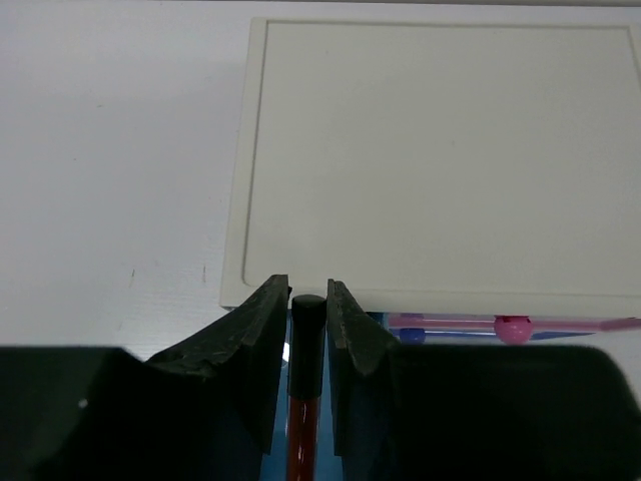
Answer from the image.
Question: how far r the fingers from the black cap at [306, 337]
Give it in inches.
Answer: That's about 0.8 inches.

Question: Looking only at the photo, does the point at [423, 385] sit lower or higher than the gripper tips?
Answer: In the photo, the point at [423, 385] appears lower than the gripper tips.

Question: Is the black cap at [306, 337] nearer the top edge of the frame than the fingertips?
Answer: No.

